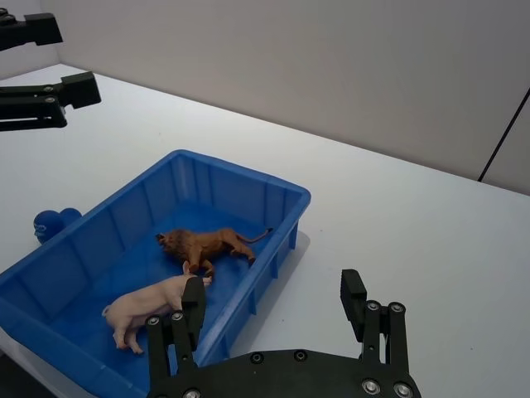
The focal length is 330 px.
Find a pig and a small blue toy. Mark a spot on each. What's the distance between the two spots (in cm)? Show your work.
Pig: at (126, 315), depth ≈ 27.3 cm
Small blue toy: at (48, 223), depth ≈ 34.1 cm
Difference in the image plane ≈ 13.3 cm
Depth difference = 34.1 - 27.3 = 6.8 cm
Total distance = √(difference in the image plane² + depth difference²) = √(13.3² + 6.8²) = 14.9 cm
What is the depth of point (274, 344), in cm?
28.8
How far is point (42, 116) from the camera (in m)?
0.183
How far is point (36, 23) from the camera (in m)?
0.226
